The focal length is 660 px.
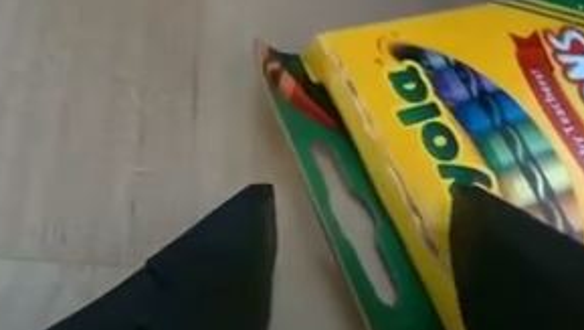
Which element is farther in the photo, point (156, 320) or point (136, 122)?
point (136, 122)

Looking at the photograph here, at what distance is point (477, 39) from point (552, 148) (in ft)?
0.092

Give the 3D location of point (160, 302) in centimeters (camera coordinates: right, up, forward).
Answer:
(-1.3, -1.4, 6.8)

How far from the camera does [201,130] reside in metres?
0.122

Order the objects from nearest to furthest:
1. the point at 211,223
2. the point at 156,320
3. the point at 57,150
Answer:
the point at 156,320 < the point at 211,223 < the point at 57,150

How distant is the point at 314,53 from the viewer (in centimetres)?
13.0

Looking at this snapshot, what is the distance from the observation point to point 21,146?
0.110 metres

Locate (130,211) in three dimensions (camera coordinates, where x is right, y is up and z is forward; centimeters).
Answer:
(-2.7, -0.8, 11.1)

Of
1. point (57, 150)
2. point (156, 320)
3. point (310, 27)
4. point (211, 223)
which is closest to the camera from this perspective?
point (156, 320)

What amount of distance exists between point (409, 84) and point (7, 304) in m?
0.081

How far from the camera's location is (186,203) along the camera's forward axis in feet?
0.378

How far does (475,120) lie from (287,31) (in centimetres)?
4.3

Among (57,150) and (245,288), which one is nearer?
(245,288)

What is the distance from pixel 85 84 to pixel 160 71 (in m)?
0.014

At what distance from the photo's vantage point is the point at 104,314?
0.065 meters

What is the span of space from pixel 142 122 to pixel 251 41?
3.0cm

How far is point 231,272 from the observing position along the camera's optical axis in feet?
0.249

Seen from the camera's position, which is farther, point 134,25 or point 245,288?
point 134,25

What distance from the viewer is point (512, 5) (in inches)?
5.84

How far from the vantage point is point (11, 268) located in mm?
102

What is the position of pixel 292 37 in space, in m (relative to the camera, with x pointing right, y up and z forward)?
(0.000, 0.027, 0.139)

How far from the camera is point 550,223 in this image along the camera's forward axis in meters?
0.125
